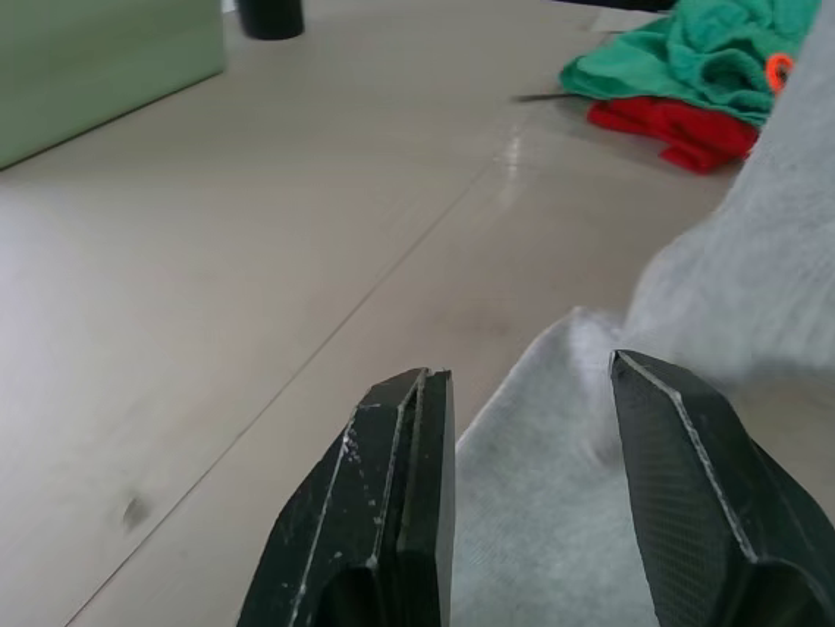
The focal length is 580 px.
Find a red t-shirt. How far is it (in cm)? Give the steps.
Location: (668, 131)
Edge pixels: (661, 156), (680, 102)
Apparent span = sqrt((680 - 661)^2 + (156 - 102)^2) = 57 px
Physical span ≈ 3.6 cm
Distance from the camera = focal length * physical span / apparent span = 580 * 3.6 / 57 = 36.6 cm
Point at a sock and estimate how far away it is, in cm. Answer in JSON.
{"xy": [543, 501], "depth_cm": 19.4}
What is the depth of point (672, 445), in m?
0.071
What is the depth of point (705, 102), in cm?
38.2
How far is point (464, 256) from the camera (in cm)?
31.4
